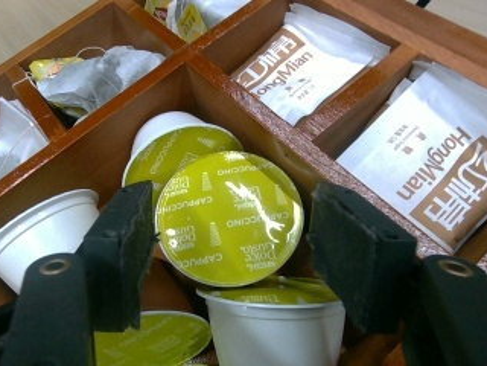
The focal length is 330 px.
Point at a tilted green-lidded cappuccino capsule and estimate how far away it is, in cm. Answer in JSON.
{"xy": [229, 218], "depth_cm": 11.0}
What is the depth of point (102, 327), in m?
0.070
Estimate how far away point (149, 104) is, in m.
0.140
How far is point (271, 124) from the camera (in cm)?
11.7
